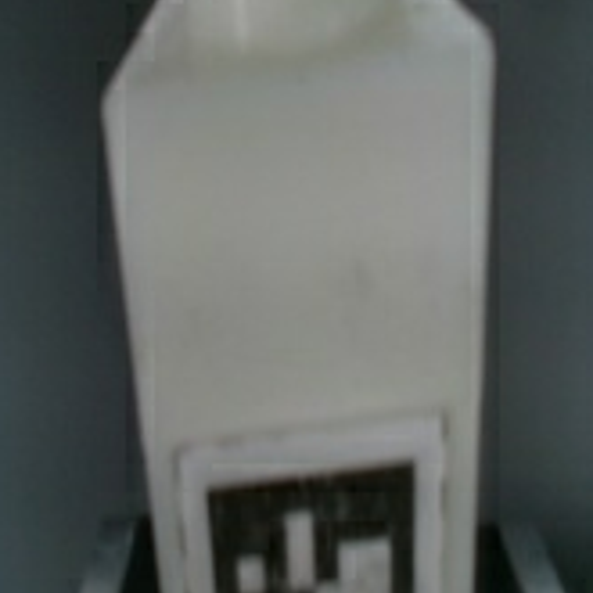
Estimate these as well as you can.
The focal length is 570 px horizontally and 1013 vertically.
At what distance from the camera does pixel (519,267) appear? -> 0.153 m.
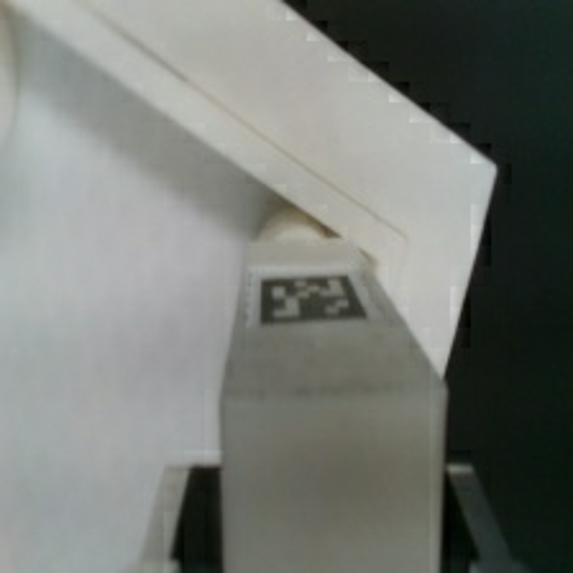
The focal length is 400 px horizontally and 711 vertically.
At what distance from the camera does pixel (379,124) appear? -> 0.114 m.
